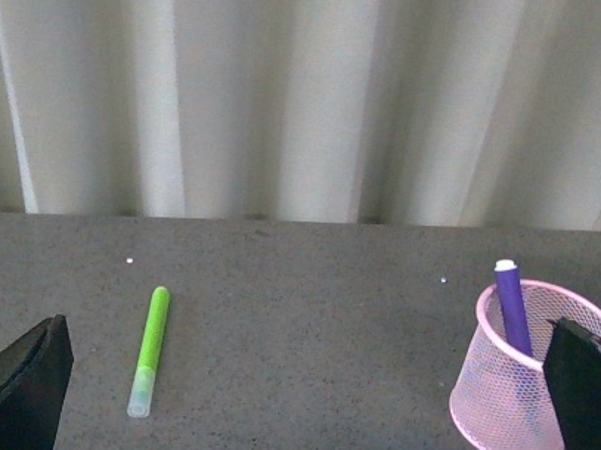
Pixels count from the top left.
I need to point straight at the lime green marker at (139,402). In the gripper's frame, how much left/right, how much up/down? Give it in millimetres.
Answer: It's 87 mm to the left and 257 mm down.
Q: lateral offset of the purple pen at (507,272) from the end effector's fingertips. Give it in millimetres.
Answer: Approximately 165 mm to the right.
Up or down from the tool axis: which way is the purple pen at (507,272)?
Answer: In the gripper's own frame, the vertical direction toward the purple pen at (507,272) is down.
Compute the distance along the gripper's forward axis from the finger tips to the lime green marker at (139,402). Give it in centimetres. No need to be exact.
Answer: Around 22 cm forward.
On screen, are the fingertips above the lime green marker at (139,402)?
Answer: Yes.
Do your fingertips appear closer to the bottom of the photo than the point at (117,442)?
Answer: No.
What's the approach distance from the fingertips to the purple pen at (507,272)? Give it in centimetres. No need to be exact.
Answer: 25 cm from the fingertips.
